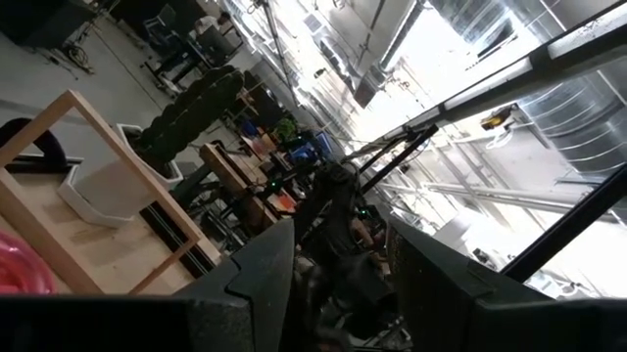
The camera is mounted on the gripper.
Prompt: please estimate depth for the spot at (x=564, y=75)
Response: Around 1.47 meters

Prompt: Tell me the distance from the camera to the spot at (x=47, y=120).
Response: Around 0.41 meters

Prompt: Estimate depth: the spot at (x=413, y=208).
Response: Around 5.35 meters

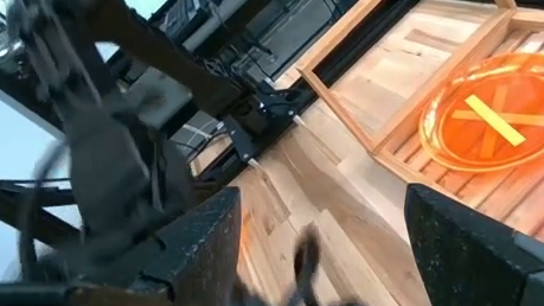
Prompt: please estimate depth for the spot at (x=134, y=263)
Response: Around 0.06 meters

Prompt: Tell me the distance from the camera to the spot at (x=170, y=90).
Response: Around 1.09 meters

Prompt: Estimate depth: the spot at (x=471, y=97).
Response: Around 0.42 meters

